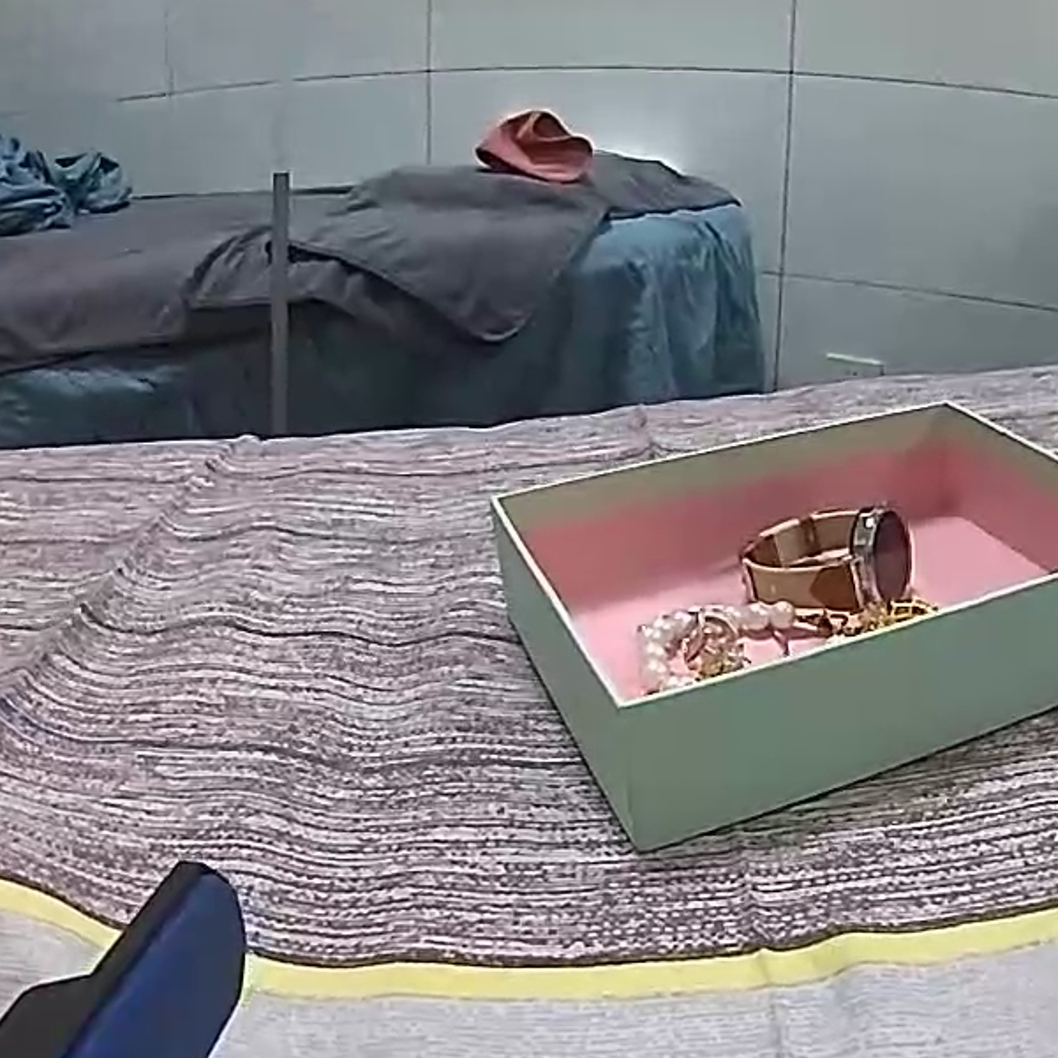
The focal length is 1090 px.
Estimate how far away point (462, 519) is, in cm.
48.3
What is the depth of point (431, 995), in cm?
23.8
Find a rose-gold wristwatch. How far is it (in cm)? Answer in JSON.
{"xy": [873, 573], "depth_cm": 37.5}
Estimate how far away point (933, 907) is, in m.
0.259
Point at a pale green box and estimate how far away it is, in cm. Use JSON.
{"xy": [697, 757], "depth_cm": 28.1}
